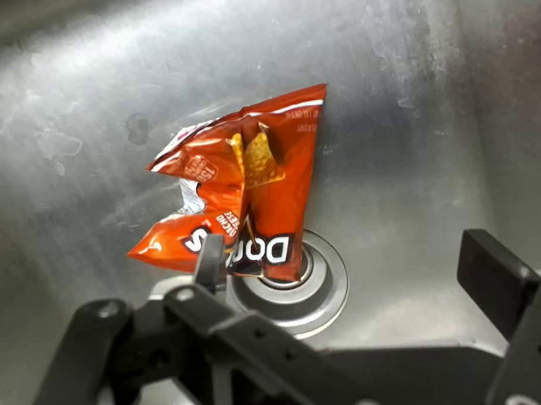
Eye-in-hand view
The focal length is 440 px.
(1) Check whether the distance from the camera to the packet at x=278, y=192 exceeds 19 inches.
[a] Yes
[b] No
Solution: [b]
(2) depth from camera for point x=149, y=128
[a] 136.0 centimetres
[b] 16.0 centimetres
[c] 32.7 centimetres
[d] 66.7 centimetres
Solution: [c]
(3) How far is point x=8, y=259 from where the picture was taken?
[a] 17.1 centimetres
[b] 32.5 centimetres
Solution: [b]
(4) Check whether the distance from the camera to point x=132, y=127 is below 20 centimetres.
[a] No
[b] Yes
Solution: [a]
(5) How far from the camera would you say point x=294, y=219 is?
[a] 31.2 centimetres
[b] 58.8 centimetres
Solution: [a]
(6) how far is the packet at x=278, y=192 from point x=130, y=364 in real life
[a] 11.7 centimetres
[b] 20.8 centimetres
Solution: [b]
